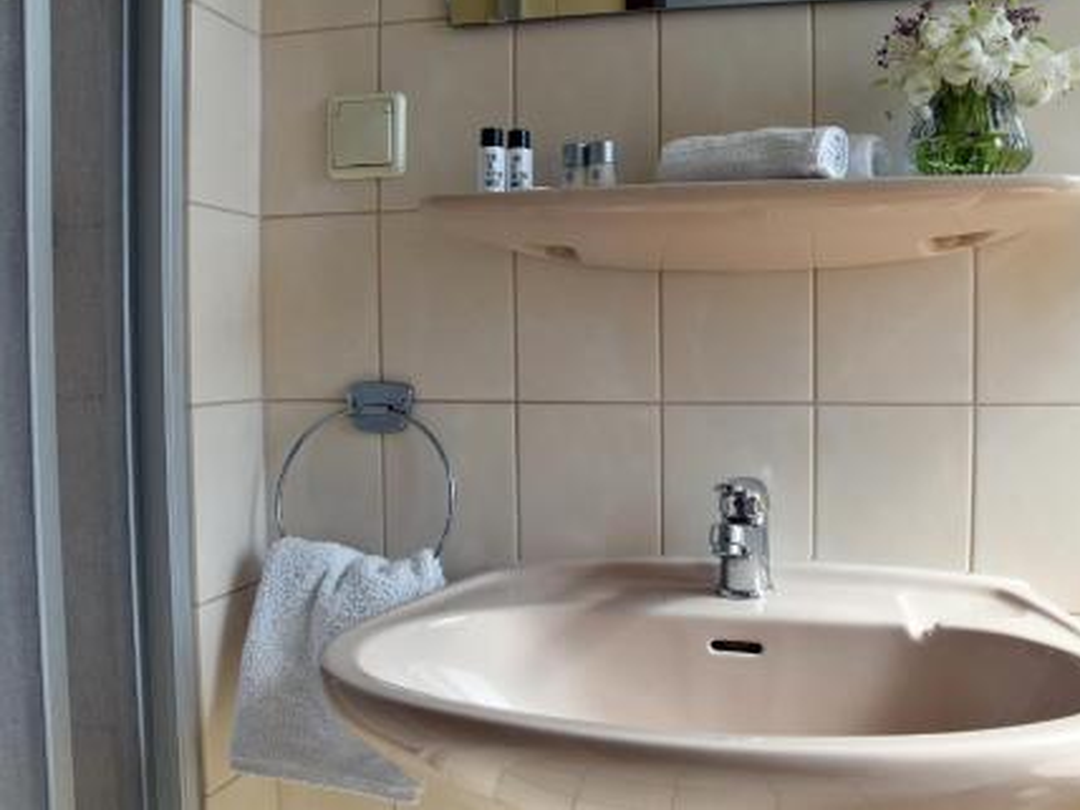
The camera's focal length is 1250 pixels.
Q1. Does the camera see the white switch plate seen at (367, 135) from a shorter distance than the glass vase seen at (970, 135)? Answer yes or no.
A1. no

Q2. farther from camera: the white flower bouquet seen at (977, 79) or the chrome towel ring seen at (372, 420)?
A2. the chrome towel ring

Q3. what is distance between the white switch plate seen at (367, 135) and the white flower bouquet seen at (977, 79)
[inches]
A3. 24 in

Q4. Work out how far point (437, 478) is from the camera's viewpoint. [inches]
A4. 51 in

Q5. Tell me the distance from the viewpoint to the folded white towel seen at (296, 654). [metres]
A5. 1.20 m

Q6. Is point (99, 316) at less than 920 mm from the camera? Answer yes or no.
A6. no

